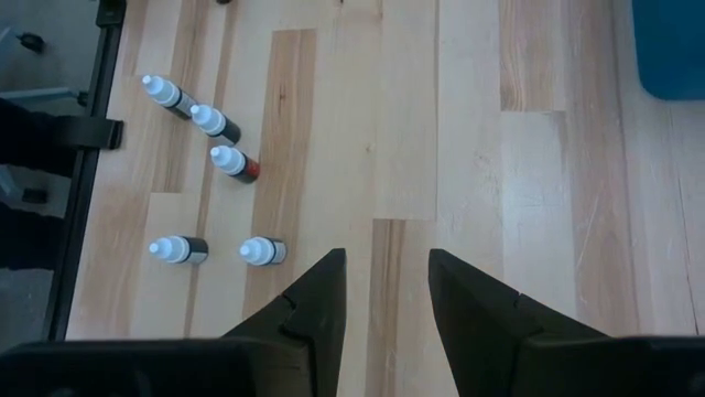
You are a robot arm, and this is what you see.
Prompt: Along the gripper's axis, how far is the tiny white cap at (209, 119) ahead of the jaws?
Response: About 5.8 inches, forward only.

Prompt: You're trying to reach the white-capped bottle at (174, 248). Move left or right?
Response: Left for the white-capped bottle at (174, 248).

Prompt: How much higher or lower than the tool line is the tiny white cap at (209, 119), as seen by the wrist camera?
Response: 0.9 inches up.

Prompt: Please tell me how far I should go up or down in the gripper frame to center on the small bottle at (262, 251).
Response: The up/down offset of the small bottle at (262, 251) from the tool axis, in the gripper's frame, is 2.0 inches down.

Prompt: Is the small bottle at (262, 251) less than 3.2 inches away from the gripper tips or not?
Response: No

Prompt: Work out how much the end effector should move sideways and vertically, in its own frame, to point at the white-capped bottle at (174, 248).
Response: It's 5.0 inches to the left and 2.2 inches down in the gripper's frame.

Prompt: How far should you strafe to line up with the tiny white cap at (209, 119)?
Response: Just about 4.2 inches to the left.

